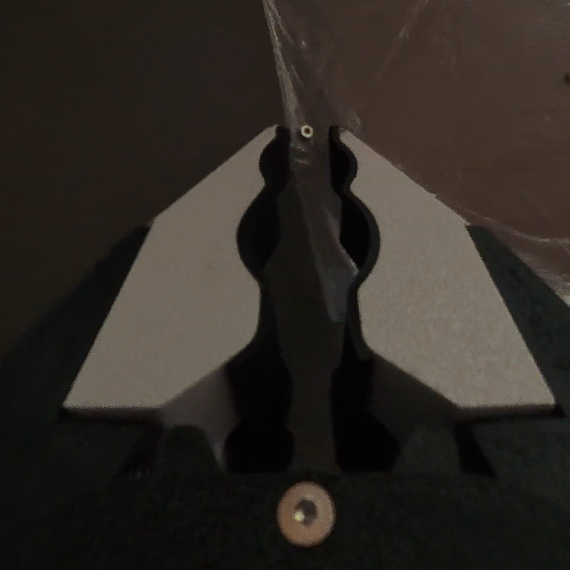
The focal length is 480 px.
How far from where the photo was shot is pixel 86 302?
84mm

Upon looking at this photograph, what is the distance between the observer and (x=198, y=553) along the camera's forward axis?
5.4 cm

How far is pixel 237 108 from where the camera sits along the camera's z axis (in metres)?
0.152

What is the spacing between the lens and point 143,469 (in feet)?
0.225

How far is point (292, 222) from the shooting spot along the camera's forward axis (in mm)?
153

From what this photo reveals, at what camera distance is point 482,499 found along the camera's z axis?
2.18 inches

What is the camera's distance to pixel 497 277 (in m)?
0.082

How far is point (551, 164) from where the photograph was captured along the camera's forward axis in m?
0.143

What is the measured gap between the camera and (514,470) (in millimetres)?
61
